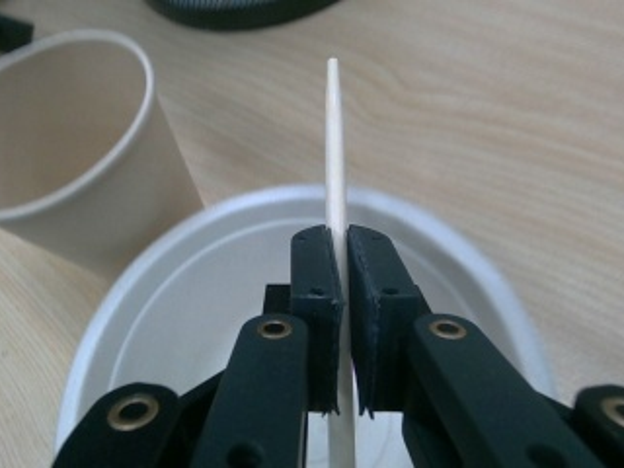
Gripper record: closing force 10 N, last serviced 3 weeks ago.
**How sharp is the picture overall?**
Slightly soft and blurry

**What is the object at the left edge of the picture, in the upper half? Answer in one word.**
Cup

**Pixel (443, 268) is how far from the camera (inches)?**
~5.1 inches

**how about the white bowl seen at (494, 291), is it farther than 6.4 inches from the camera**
no

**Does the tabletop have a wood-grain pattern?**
Yes, the tabletop has a light wood-grain pattern.

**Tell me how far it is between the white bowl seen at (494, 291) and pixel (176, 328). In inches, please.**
~4.2 inches

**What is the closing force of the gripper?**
The gripper's closing force is 10 N.

